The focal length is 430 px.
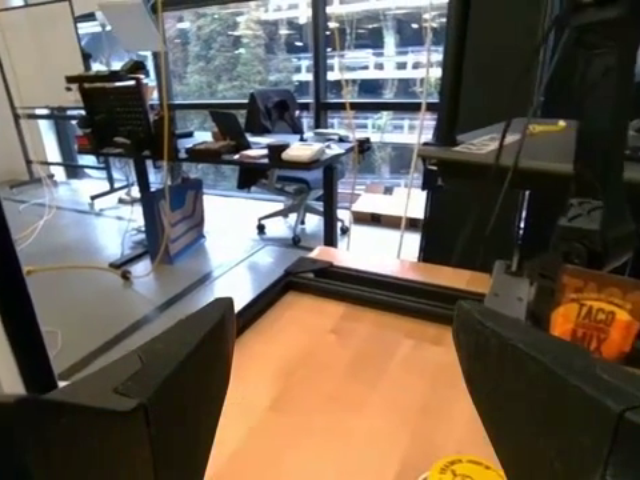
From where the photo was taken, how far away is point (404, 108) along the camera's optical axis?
3.363 metres

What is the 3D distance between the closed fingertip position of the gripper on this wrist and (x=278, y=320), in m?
0.496

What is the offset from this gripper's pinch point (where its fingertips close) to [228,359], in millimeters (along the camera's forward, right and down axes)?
(-12, -25, 7)

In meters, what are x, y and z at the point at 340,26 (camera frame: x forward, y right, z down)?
(3.288, 0.150, -1.622)

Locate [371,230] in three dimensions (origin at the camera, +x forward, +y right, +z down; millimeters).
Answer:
(3186, 367, -72)

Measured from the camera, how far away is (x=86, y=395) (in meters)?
0.058

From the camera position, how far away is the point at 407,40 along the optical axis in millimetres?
3211

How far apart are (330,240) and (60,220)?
8.473ft

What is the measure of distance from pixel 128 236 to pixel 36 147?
2.103m

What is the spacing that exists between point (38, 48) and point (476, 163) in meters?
4.310

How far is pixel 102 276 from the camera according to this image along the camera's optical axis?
2652 millimetres

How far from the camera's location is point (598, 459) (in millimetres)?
63

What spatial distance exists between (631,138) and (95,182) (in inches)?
182.09

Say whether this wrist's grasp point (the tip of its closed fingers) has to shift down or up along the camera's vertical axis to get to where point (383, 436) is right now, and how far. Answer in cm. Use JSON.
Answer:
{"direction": "down", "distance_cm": 16.6}

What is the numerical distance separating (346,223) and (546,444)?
317.9 cm

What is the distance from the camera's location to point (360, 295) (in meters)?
0.629

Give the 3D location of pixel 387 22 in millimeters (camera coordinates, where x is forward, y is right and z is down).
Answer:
(3206, 488, -1602)

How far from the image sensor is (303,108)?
11.700ft

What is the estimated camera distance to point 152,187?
276.3cm

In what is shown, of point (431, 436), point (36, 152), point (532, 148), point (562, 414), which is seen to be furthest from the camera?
point (36, 152)

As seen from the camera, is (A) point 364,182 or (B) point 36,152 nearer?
(A) point 364,182

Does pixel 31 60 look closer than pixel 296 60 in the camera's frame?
No

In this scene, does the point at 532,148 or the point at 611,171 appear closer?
the point at 611,171

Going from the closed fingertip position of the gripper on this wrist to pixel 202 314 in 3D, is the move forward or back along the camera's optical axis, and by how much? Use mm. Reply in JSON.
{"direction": "back", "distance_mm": 17}

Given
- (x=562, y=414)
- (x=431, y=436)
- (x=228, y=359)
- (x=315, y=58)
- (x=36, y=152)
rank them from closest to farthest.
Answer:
(x=562, y=414) < (x=228, y=359) < (x=431, y=436) < (x=315, y=58) < (x=36, y=152)

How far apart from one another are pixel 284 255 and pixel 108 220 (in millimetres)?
1743

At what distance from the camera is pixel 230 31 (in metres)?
3.468
